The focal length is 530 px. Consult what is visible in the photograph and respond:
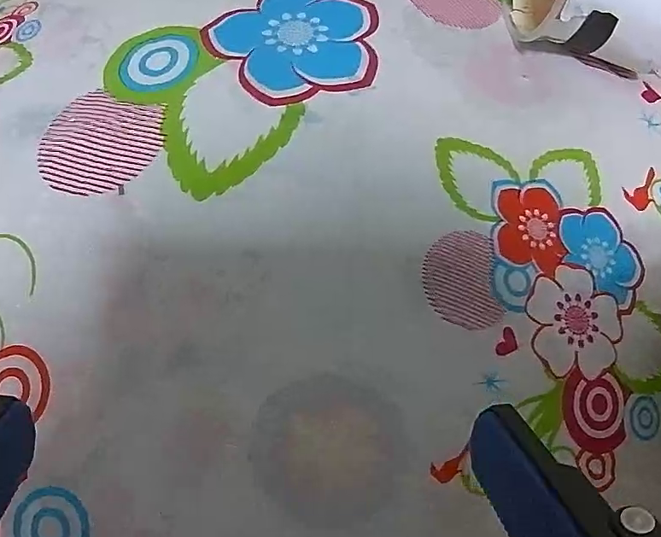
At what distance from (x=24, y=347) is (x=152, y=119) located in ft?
0.357

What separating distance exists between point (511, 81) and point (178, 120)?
6.16 inches

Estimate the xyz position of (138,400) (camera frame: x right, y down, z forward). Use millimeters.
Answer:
(-59, 42, 154)

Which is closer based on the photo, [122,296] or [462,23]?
[122,296]

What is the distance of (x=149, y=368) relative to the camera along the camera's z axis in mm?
159

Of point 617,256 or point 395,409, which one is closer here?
point 395,409

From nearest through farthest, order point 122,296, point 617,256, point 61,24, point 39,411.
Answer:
point 39,411, point 122,296, point 617,256, point 61,24

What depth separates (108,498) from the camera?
0.453ft

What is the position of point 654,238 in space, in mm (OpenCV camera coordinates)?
(142, -11, 197)

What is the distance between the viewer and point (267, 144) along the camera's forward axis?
204 millimetres

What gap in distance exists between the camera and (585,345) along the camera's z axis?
17.2 cm

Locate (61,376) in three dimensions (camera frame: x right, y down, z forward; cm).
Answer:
(-8.8, 3.7, 15.4)

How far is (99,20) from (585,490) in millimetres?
289

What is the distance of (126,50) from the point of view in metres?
0.229

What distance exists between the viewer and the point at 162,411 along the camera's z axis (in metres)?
0.153

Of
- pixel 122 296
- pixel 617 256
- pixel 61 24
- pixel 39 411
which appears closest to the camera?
pixel 39 411

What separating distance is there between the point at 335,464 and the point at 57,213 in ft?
0.453

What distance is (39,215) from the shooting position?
18.2 cm

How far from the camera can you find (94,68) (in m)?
0.222

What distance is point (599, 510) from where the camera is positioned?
0.077 metres

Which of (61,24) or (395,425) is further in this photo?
(61,24)

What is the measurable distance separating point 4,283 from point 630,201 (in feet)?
0.850

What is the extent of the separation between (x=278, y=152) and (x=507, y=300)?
0.339 ft
